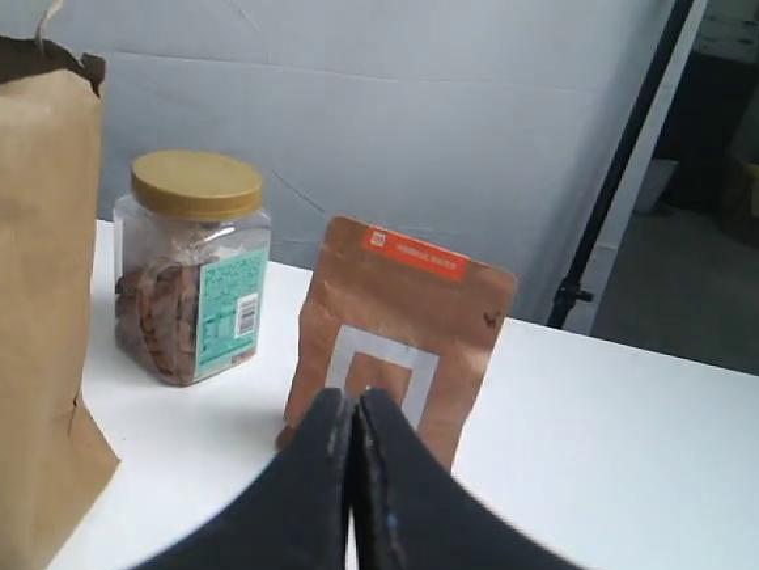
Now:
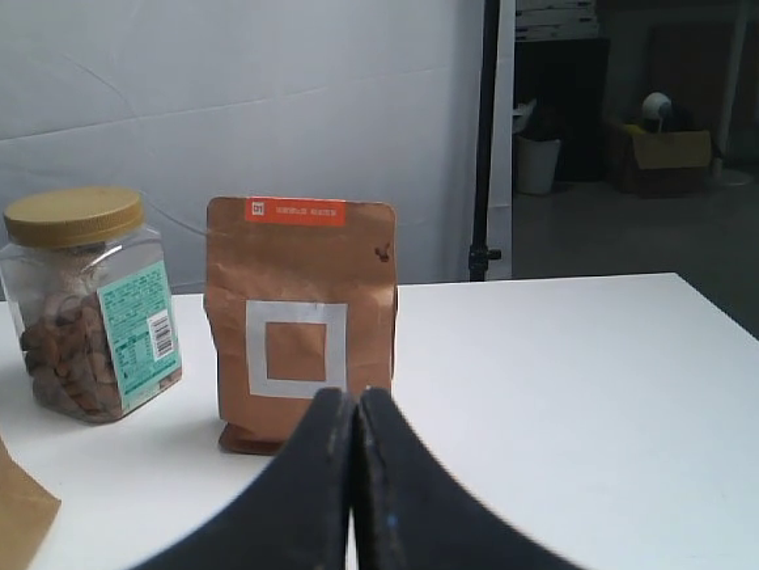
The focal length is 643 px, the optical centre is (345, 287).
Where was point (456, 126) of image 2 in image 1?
[585, 155]
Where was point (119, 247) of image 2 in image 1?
[232, 228]
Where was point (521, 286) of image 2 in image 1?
[612, 350]
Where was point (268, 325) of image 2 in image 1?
[356, 355]
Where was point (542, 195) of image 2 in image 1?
[642, 214]
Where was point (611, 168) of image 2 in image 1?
[722, 205]
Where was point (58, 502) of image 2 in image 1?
[118, 461]
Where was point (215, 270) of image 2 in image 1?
[319, 287]
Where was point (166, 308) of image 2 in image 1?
[258, 291]
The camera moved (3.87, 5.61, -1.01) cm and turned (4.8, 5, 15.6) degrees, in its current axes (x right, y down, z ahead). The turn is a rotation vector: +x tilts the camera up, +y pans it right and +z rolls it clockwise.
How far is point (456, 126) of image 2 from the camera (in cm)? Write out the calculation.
Same point in image 1: (585, 155)
Lens distortion: small
With the camera's turn undone = (585, 155) rotated by (-4.8, -5, -15.6) degrees = (485, 163)
Shift in y = 163 - 126 = 37 px
Pixels from centre = 163 - 287 = -124 px
Depth = (focal length * move down - pixels from centre * move ahead) / shift = (643 * 5.61 - (-124) * (-1.01)) / 37 = (3607.23 - 125.24) / 37 = 3481.99 / 37 = 94.1 cm
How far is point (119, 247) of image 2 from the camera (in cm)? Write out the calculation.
Same point in image 1: (232, 228)
Lens distortion: small
With the camera's turn undone = (232, 228) rotated by (-4.8, -5, -15.6) degrees = (169, 322)
Shift in y = 322 - 247 = 75 px
Pixels from centre = 322 - 287 = 35 px
Depth = (focal length * move down - pixels from centre * move ahead) / shift = (643 * 5.61 - 35 * (-1.01)) / 75 = (3607.23 - (-35.35)) / 75 = 3642.58 / 75 = 48.6 cm
